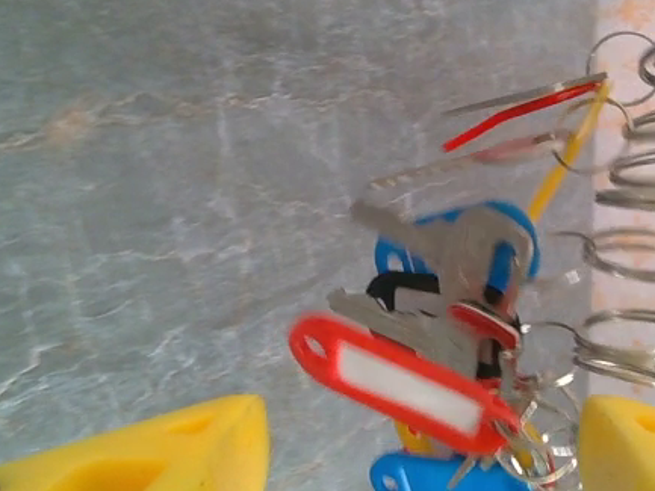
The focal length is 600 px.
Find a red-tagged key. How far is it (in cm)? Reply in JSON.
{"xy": [419, 393], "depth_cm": 12.2}
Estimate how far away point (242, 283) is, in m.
0.252
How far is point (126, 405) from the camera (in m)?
0.208
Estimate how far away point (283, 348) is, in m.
0.271
